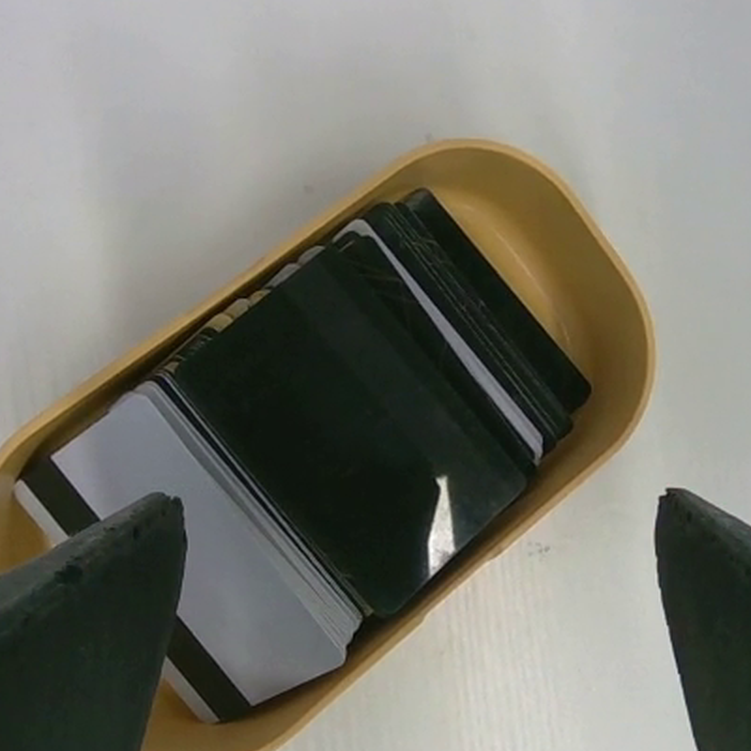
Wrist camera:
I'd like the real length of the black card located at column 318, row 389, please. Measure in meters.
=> approximately 0.085 m
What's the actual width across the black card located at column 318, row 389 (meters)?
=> approximately 0.056 m
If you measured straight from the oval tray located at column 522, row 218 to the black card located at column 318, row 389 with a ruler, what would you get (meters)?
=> approximately 0.089 m
